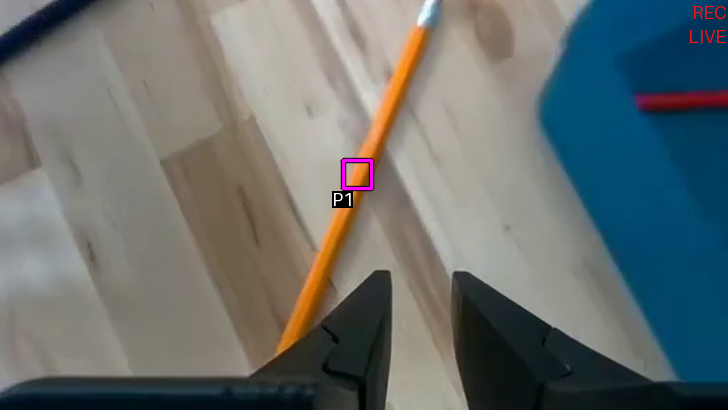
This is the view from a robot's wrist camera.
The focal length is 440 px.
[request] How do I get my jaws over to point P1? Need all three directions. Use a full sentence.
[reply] To touch point P1, the robot must shift its gripper 2.3 cm left, 1.1 cm up and 7.9 cm forward.
